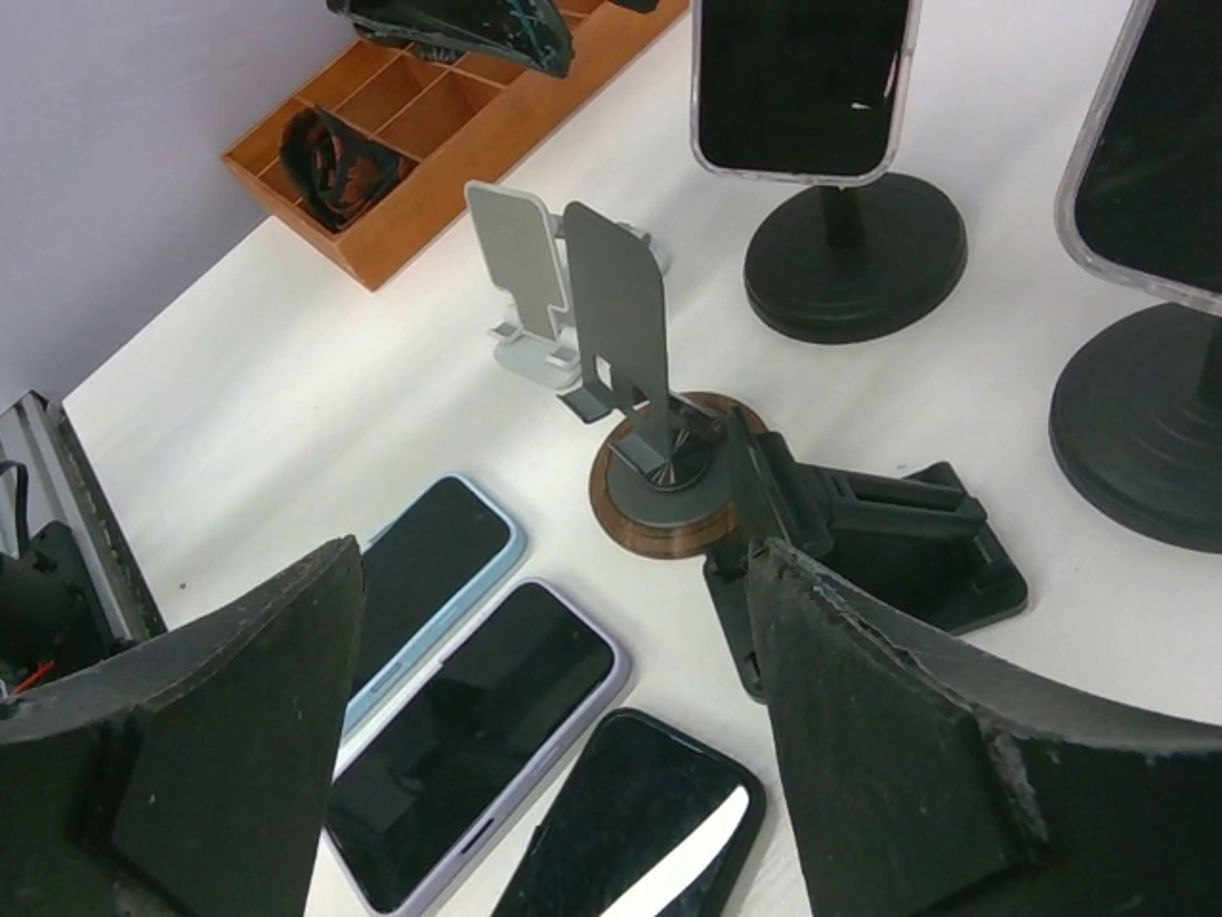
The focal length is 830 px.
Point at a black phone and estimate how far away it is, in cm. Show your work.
Location: (800, 65)
Opposite edges: (694, 91), (902, 91)
Size in the image = 902 - 694 = 208 px
Actual size ~ 7.2 cm
Distance = focal length * actual size / size in the image = 830 * 7.2 / 208 = 28.7 cm
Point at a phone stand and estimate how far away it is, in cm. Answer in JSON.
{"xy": [896, 533], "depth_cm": 29.3}
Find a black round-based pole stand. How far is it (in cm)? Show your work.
Location: (856, 253)
Opposite edges: (745, 281), (966, 241)
Size in the image = sqrt((966 - 745)**2 + (281 - 241)**2) = 225 px
Actual size ~ 10.9 cm
Distance = focal length * actual size / size in the image = 830 * 10.9 / 225 = 40.2 cm
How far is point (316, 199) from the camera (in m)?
0.584
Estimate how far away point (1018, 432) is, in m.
0.351
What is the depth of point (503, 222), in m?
0.438
